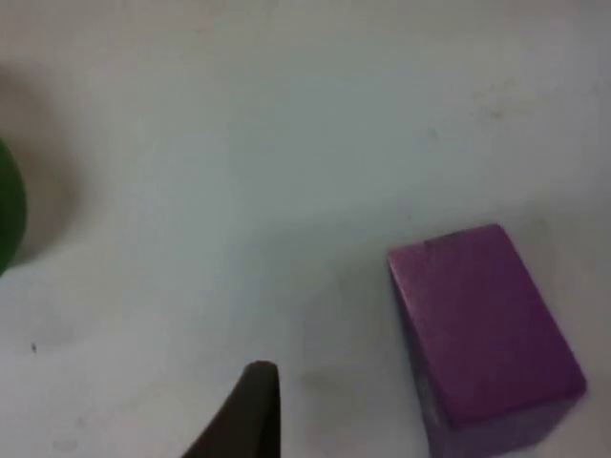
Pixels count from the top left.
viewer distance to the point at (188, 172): 13.6 cm.
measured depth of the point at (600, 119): 14.5 cm.
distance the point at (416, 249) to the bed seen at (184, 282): Not in this picture.
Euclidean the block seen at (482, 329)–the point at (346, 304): 3.4 cm.
